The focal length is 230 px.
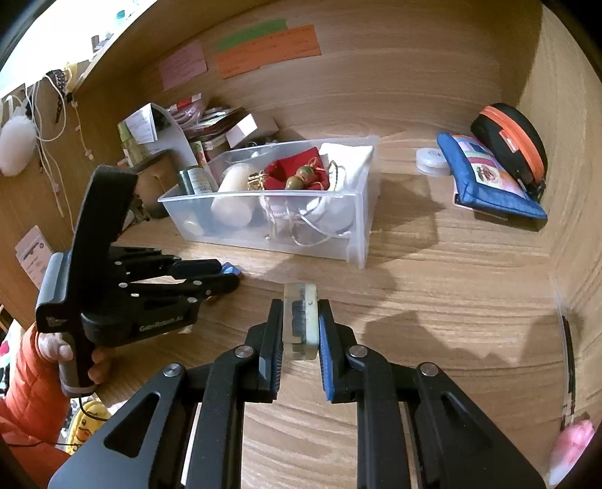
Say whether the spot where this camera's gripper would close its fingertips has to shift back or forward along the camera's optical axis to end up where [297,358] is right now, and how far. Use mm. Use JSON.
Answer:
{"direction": "back", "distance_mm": 23}

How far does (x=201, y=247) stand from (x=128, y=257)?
0.121 meters

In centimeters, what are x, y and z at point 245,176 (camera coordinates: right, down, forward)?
(-6.6, -9.4, 28.1)

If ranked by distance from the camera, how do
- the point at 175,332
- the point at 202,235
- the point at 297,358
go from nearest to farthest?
the point at 297,358 < the point at 175,332 < the point at 202,235

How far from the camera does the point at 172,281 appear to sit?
0.810ft

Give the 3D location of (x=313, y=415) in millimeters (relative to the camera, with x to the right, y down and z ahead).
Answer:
(10, 105, 121)

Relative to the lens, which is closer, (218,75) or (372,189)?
(372,189)

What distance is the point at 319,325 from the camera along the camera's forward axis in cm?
10.5

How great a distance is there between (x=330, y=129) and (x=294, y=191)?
27.8 cm

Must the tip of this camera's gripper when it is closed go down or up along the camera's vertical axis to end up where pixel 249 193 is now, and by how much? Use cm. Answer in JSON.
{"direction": "up", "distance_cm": 8.8}

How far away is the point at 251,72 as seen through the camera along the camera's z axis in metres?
0.348

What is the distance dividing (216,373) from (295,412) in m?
0.092

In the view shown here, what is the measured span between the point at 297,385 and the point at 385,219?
0.665ft

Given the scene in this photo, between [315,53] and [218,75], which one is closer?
[315,53]

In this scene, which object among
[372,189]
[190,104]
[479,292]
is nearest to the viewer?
[479,292]

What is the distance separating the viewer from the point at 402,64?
25.9cm

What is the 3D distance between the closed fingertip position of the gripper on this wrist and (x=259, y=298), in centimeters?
8.6

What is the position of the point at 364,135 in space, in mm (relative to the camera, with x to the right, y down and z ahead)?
(121, -208, 373)

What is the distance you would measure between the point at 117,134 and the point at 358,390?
25.63 inches

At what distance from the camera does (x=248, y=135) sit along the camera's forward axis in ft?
1.226

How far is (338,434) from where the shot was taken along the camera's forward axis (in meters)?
0.108

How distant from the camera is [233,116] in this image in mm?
394

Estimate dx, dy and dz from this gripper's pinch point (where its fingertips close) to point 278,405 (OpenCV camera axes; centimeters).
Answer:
(-1.4, 6.7, 0.1)

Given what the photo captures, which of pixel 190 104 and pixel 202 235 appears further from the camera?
pixel 190 104

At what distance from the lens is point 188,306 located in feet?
0.484

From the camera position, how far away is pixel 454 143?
0.824 feet
